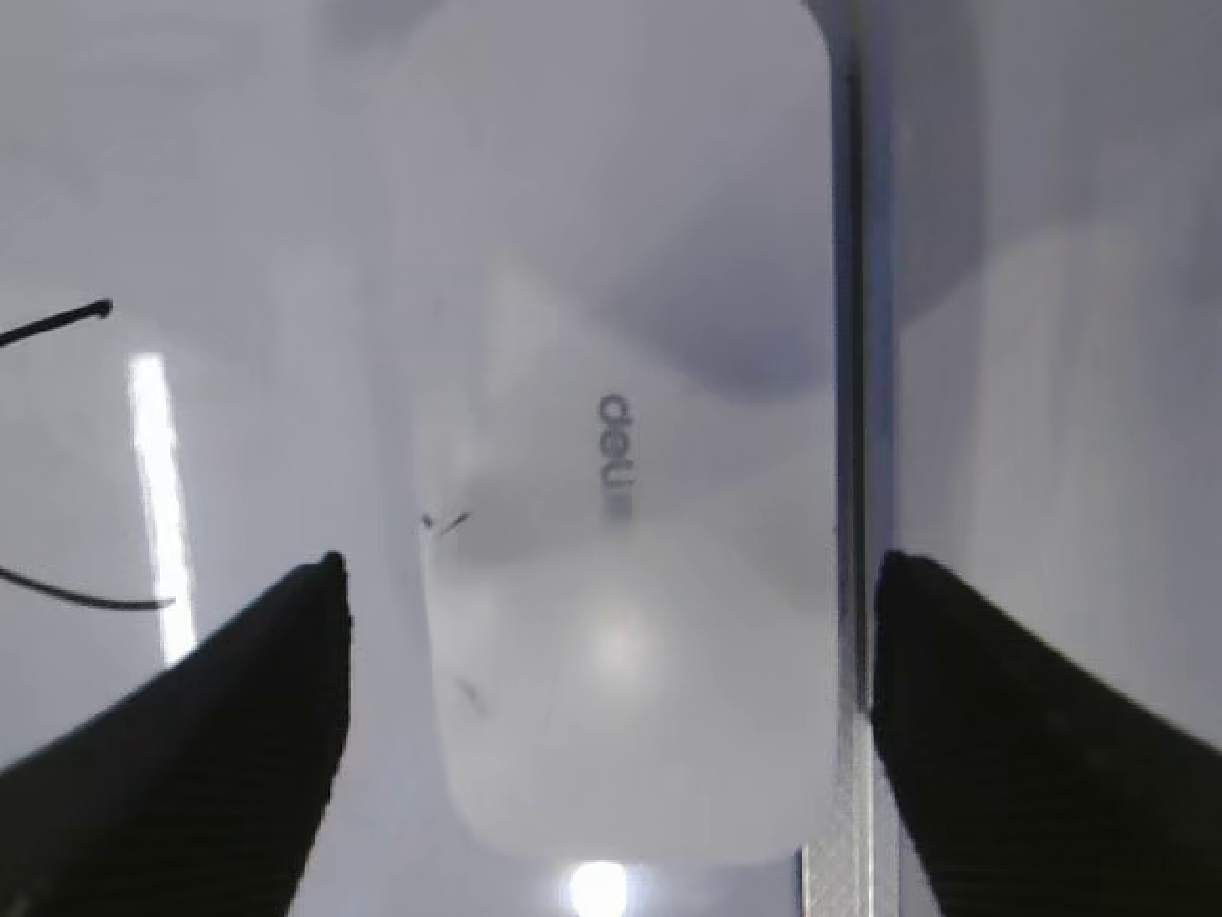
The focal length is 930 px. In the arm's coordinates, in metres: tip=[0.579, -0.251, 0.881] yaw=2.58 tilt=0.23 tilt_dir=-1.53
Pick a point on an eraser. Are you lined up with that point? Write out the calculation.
Eraser: pixel (621, 440)
Going straight down, the gripper lands at: (620, 567)
Gap right in the image ≈ 0.000 m
Gap up in the image ≈ 0.019 m
Image right, in the arm's axes = (cos(yaw), sin(yaw)) = (cos(2.58), sin(2.58)) = (-0.846, 0.533)
Image up, in the arm's axes = (-sin(yaw), cos(yaw)) = (-0.533, -0.846)
Move = gap right · image right + gap up · image up = 0.000 · (-0.846, 0.533) + 0.019 · (-0.533, -0.846) = (-0.010, -0.016) m
New position = tip + move = (0.579, -0.251) + (-0.010, -0.016) = (0.569, -0.267) m
Distance to move = √((-0.010)² + (-0.016)²) = 0.019 m
Lined up (within 0.02 m)? 0.019 < 0.02, so yes
